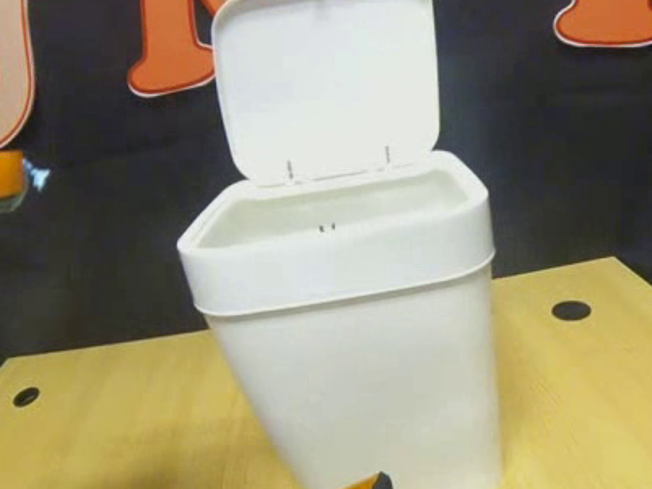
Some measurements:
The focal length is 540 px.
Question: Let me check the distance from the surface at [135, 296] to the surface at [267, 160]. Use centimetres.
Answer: 38.2 cm

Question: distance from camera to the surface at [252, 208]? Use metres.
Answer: 0.447 m

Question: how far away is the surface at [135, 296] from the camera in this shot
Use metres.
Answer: 0.721 m

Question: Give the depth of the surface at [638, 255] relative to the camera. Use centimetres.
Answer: 68.6 cm

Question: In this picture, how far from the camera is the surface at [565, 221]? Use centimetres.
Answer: 64.9 cm

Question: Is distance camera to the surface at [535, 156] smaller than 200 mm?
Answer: no

